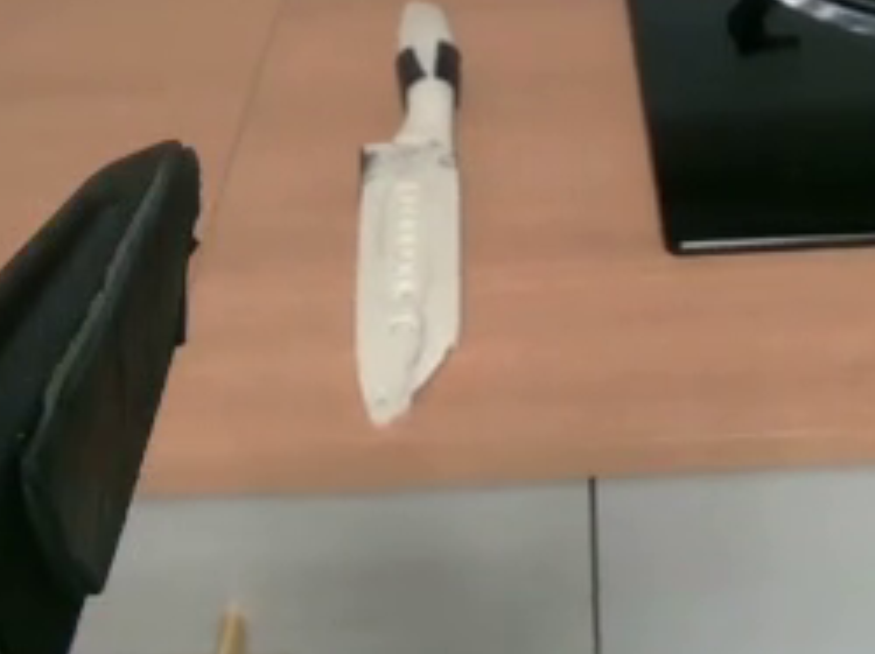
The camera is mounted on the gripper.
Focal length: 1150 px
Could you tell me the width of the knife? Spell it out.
forty-three millimetres
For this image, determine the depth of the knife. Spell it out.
four hundred sixty-four millimetres
